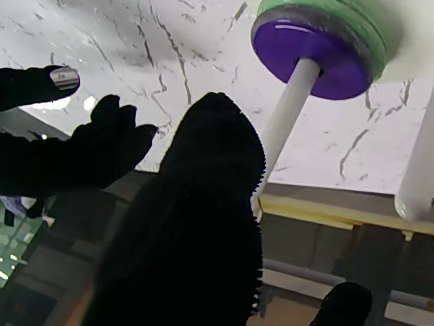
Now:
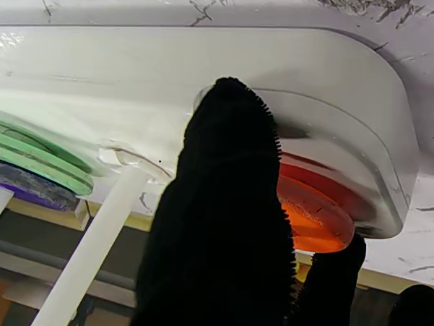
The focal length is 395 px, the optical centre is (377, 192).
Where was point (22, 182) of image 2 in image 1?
[347, 34]
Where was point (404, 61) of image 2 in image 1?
out of view
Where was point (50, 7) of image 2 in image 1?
out of view
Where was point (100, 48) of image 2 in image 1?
out of view
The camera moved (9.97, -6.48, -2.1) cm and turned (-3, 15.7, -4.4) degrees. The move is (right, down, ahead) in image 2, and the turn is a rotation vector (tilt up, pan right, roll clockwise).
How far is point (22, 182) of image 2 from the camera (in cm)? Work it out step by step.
Same point in image 1: (347, 34)
Lens distortion: small
Corrected for the turn = (347, 34) rotated by (3, -15.7, 4.4) degrees = (245, -7)
Shift in x = 245 − 22 = 223 px
Pixels from centre = 245 − 377 = -132 px
Depth = (focal length × move right − pixels from centre × move ahead) ÷ shift = (395 × 9.97 − (-132) × (-2.1)) ÷ 223 = (3938.15 − 277.2) ÷ 223 = 3660.95 ÷ 223 = 16.4 cm
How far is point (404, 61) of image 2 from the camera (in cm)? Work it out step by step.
Same point in image 1: out of view, so can't triangulate
Estimated depth ≈ 11.5 cm
